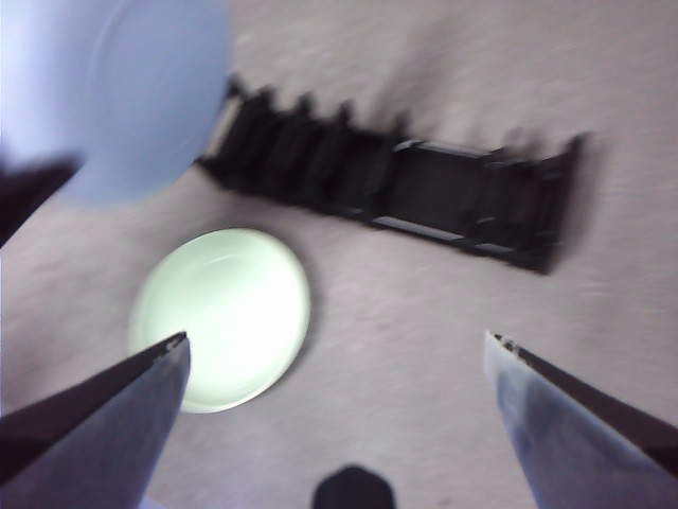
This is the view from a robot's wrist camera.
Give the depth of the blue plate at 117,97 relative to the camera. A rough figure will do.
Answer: About 29cm.
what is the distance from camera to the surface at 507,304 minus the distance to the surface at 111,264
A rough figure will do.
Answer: About -13cm.
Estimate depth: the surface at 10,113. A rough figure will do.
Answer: About 25cm.
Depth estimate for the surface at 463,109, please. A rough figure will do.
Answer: About 57cm.
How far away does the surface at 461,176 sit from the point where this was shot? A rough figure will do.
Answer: About 53cm.
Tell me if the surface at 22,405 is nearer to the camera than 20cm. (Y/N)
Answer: N.
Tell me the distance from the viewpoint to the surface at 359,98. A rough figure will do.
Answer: About 61cm.
